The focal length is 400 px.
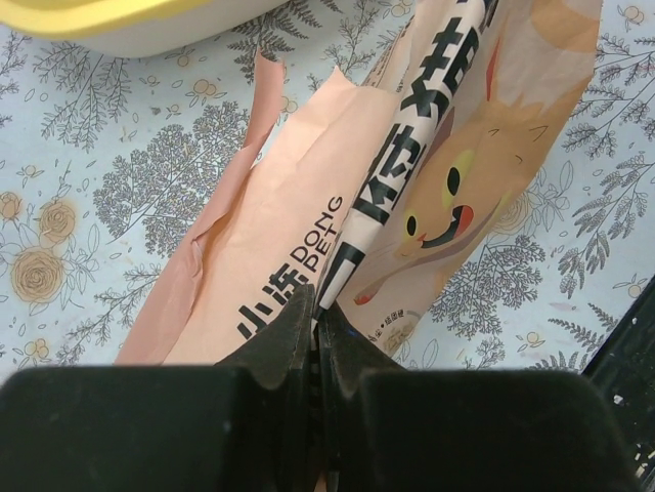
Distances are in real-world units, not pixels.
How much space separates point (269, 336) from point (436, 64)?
0.276ft

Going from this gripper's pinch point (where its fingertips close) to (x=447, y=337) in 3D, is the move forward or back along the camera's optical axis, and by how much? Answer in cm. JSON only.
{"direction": "forward", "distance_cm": 11.6}

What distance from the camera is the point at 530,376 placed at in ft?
0.110

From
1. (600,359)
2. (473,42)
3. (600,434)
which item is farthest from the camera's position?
(600,359)

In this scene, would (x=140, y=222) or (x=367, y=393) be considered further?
(x=140, y=222)

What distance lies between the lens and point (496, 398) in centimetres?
3.2

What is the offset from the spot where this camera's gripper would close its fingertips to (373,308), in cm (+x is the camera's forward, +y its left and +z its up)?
(2.8, -2.5, -0.8)

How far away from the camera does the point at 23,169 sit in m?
0.291

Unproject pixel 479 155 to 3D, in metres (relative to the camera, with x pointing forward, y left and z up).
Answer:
(0.168, -0.067, 0.040)

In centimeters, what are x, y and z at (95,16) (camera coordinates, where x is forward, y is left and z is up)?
(20.6, 11.6, 12.1)

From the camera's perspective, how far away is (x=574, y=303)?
26.2 centimetres

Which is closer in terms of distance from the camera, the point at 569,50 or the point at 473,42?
the point at 473,42

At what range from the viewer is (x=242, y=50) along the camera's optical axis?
0.287 meters

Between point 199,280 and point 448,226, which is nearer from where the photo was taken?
point 199,280

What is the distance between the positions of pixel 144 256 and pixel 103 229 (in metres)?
0.037

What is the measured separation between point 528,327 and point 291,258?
18.9 centimetres

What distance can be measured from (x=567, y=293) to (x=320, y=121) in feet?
0.663

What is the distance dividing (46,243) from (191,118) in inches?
5.43

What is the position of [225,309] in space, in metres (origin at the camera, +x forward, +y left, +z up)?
(0.153, 0.036, -0.023)

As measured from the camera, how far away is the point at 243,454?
0.033 metres

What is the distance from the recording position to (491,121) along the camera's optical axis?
16.3cm

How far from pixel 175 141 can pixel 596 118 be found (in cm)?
29.2

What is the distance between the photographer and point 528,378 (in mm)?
33

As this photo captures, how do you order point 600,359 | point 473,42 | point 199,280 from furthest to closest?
point 600,359, point 199,280, point 473,42

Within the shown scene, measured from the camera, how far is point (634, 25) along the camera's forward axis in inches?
10.73

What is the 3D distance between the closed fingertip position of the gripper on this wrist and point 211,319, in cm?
4.1

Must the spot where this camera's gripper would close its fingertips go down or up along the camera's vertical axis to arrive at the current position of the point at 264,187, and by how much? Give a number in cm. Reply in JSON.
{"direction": "up", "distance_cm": 4.5}
